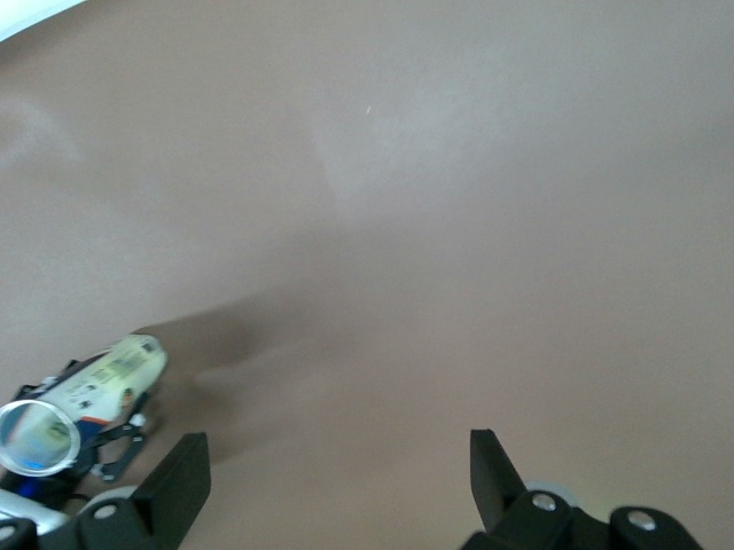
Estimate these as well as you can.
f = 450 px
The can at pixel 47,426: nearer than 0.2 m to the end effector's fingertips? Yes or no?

No

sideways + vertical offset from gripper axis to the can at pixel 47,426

0.291 m left / 0.111 m down

